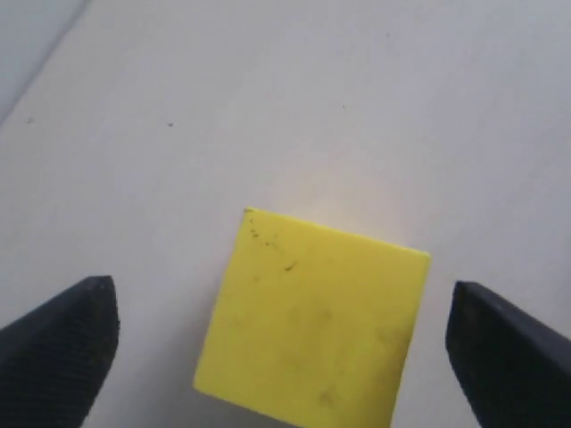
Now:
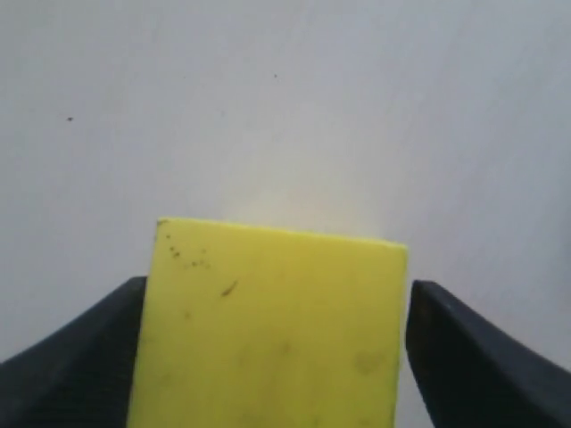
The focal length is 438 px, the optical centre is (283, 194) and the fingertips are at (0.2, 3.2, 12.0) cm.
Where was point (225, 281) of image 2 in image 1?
[288, 260]
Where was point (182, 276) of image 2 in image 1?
[257, 251]
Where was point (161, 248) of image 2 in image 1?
[244, 229]
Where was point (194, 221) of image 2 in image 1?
[271, 213]
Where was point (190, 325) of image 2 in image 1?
[257, 286]
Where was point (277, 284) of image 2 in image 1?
[329, 268]
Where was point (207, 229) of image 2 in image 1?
[282, 220]
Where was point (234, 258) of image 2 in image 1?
[299, 244]
